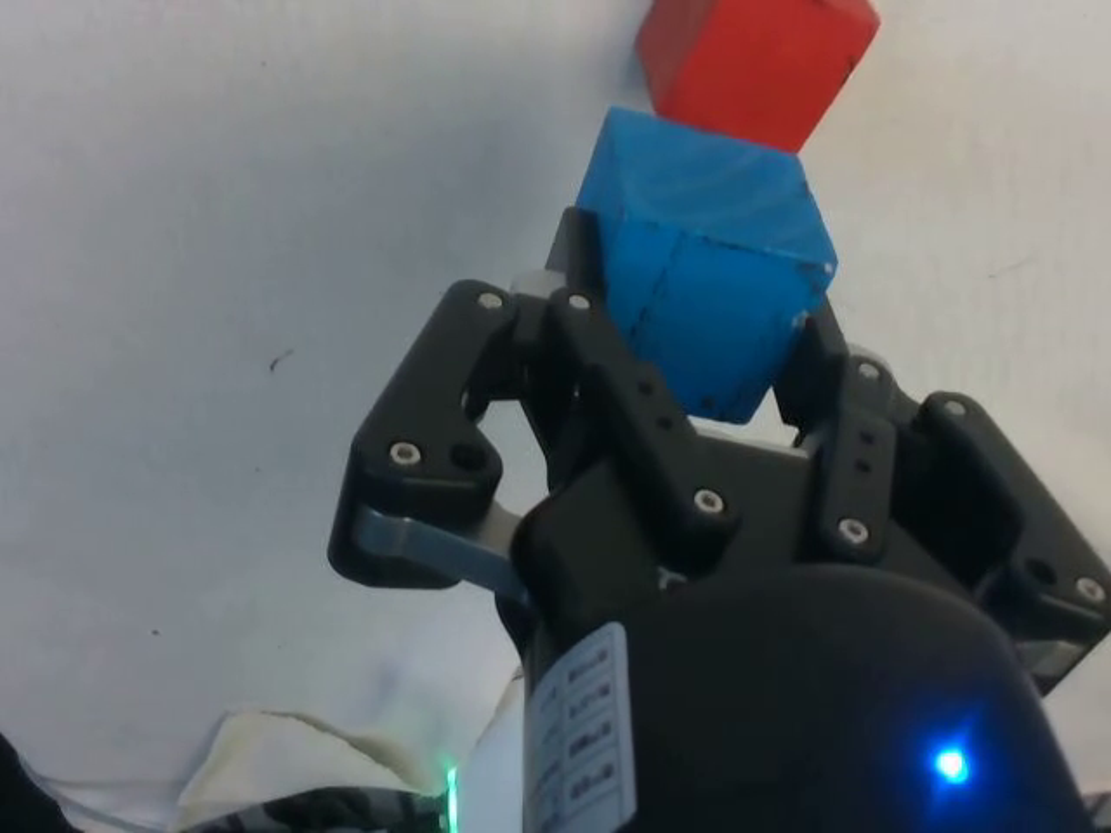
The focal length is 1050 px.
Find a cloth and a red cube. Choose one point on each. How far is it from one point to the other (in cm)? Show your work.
Cloth: pixel (287, 759), depth ≈ 64.7 cm
Red cube: pixel (757, 59), depth ≈ 30.1 cm
Offset in the image plane ≈ 37.6 cm
Depth offset = 64.7 - 30.1 = 34.6 cm
Distance = √(offset in the image plane² + depth offset²) = √(37.6² + 34.6²) = 51.1 cm
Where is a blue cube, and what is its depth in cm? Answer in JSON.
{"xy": [710, 259], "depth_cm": 21.4}
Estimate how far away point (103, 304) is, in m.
0.412
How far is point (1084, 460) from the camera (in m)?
0.507
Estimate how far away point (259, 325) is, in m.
0.423
